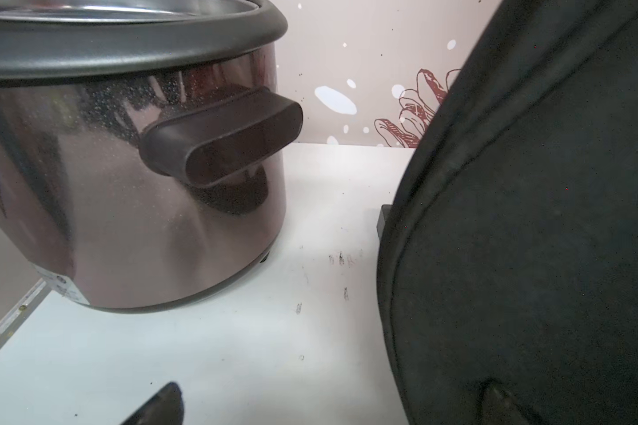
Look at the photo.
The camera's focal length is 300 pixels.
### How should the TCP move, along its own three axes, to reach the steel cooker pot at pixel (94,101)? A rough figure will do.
9 centimetres left, 8 centimetres up, 6 centimetres forward.

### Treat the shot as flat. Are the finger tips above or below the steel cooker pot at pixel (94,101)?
Below.

